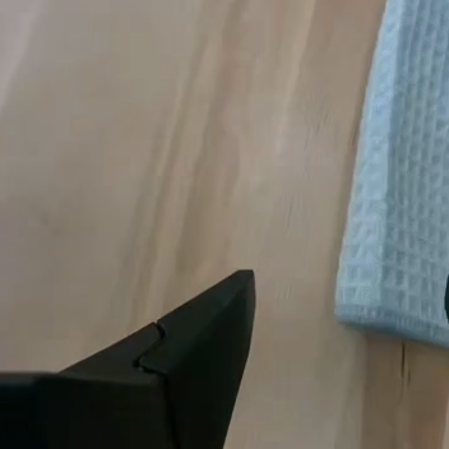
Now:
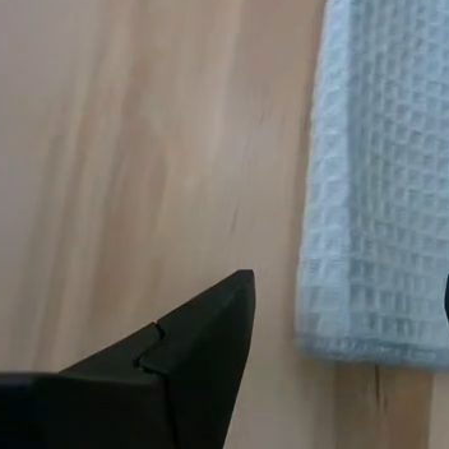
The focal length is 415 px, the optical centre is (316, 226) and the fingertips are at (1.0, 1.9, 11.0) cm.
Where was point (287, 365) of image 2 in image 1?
[327, 331]
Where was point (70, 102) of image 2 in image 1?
[170, 106]
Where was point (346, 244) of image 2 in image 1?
[382, 232]
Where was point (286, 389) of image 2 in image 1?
[325, 351]
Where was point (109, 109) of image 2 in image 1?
[198, 112]
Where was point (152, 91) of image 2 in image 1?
[232, 98]
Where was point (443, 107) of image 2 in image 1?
out of view
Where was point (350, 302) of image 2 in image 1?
[382, 280]
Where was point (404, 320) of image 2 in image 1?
[429, 302]
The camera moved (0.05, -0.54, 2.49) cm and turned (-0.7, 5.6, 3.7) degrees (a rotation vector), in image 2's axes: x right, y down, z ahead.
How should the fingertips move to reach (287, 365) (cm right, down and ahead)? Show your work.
In image 1: (327, 331)
Lens distortion: small
Without the rotation = (327, 331) rotated by (0.7, -5.6, -3.7) degrees = (293, 326)
Disparity in y = 326 − 365 = -39 px
Pixels from centre = 326 − 226 = 100 px
Depth = (focal length × move down − pixels from centre × move ahead) / disparity = (415 × (-0.54) − 100 × 2.49) / (-39) = (-224.1 − 249) / (-39) = -473.1 / (-39) = 12.1 cm
Right of the camera = (x − centre x) × depth / focal length = (287 − 316) × 12.1 / 415 = -0.8 cm
Down from the camera = (y − centre y) × depth / focal length = (365 − 226) × 12.1 / 415 = 4.1 cm
From the fingertips = (right, down, depth) − fingertips = (-0.8, 4.1, 12.1) − (1.0, 1.9, 11.0) = (-1.8, 2.2, 1.1) cm
Between the fingers? no
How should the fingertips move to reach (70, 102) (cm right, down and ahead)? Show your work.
In image 1: (170, 106)
Lens distortion: small
Without the rotation = (170, 106) rotated by (0.7, -5.6, -3.7) degrees = (114, 107)
Disparity in x = 114 − 70 = 44 px
Pixels from centre = 114 − 316 = -202 px
Depth = (focal length × move right − pixels from centre × move ahead) / disparity = (415 × 0.05 − (-202) × 2.49) / 44 = (20.75 − (-502.98)) / 44 = 523.73 / 44 = 11.9 cm
Right of the camera = (x − centre x) × depth / focal length = (70 − 316) × 11.9 / 415 = -7.1 cm
Down from the camera = (y − centre y) × depth / focal length = (102 − 226) × 11.9 / 415 = -3.6 cm
From the fingertips = (right, down, depth) − fingertips = (-7.1, -3.6, 11.9) − (1.0, 1.9, 11.0) = (-8.1, -5.5, 0.9) cm
Between the fingers? no
